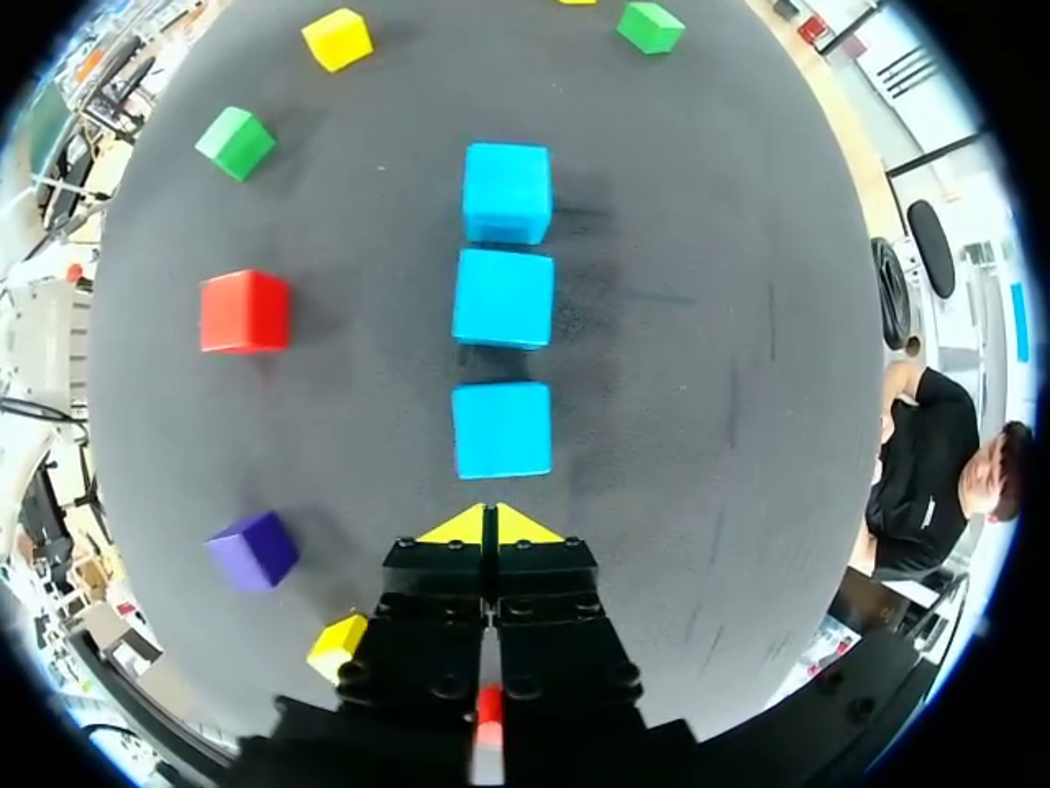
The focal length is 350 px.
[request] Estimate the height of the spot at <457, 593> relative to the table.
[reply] It's 6.8 cm up.
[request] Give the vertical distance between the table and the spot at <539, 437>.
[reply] It's 2.9 cm up.
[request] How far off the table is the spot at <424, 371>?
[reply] Its height is 0.0 cm.
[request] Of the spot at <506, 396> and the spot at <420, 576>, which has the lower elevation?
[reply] It's the spot at <506, 396>.
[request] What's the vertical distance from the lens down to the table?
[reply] The camera is at 13.7 cm.
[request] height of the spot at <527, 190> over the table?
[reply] Its height is 2.9 cm.
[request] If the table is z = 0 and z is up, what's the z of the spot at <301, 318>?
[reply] Its height is 0.0 cm.
